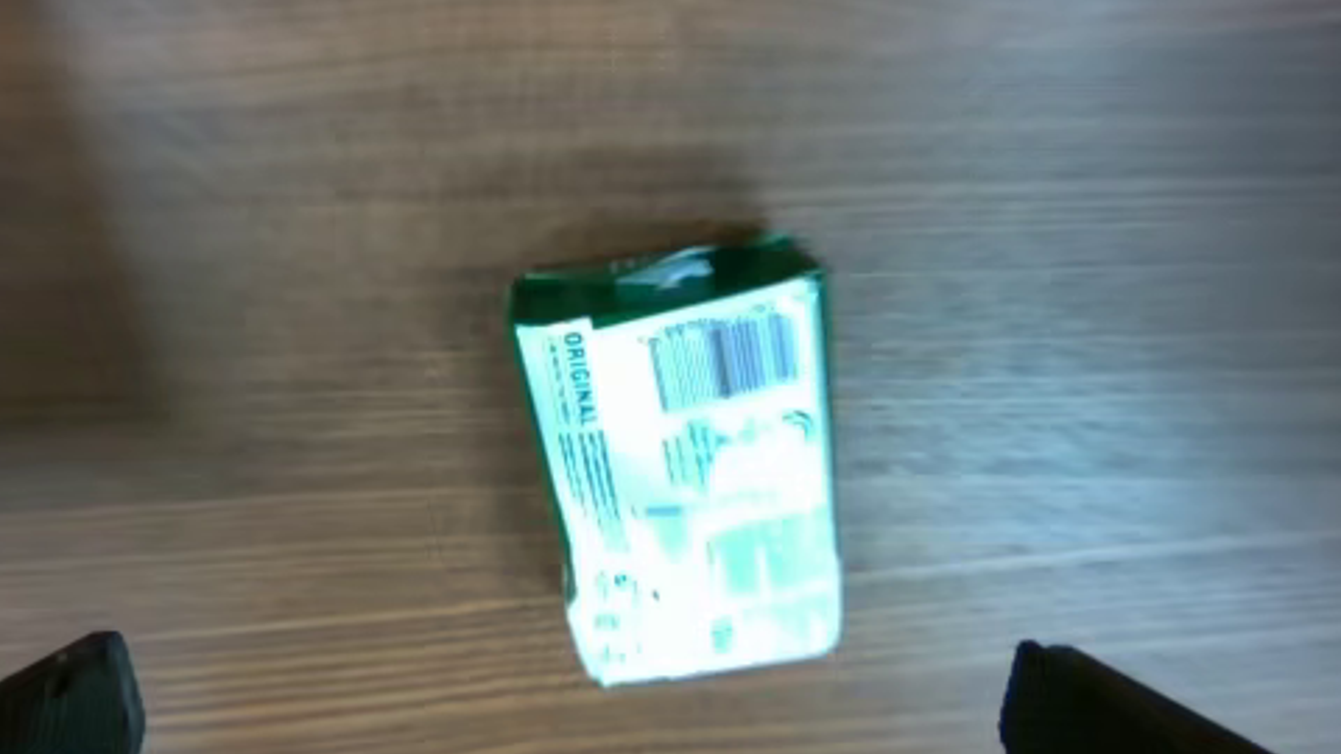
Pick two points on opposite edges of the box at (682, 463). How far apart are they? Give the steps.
Physical size ~ 5.1 cm
Opposite edges: (548, 484), (830, 442)
Apparent size = sqrt((830 - 548)**2 + (484 - 442)**2) = 285 px
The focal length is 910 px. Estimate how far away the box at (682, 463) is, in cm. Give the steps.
Depth = focal length * physical size / apparent size = 910 * 5.1 / 285 = 16.3 cm
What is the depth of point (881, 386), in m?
0.192
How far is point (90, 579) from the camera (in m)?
0.196
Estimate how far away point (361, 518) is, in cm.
19.5
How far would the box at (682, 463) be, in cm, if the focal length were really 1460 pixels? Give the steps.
Depth = focal length * physical size / apparent size = 1460 * 5.1 / 285 = 26.1 cm
